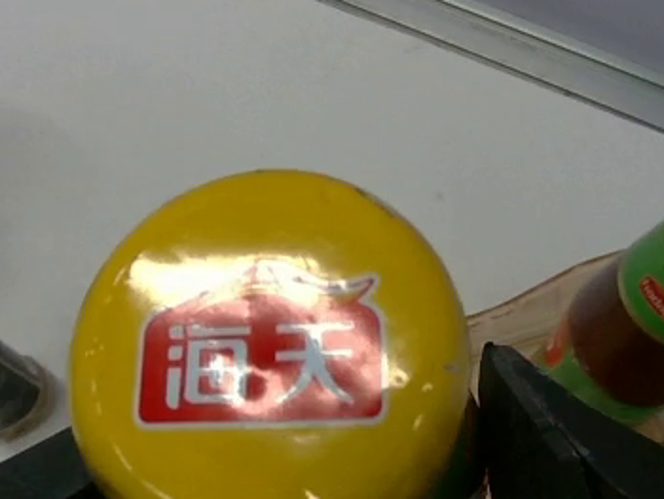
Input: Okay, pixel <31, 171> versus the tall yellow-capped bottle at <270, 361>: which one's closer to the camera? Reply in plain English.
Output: From the camera's viewpoint, the closer of pixel <31, 171> and the tall yellow-capped bottle at <270, 361> is the tall yellow-capped bottle at <270, 361>.
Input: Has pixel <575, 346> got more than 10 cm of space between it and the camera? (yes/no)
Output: Yes.
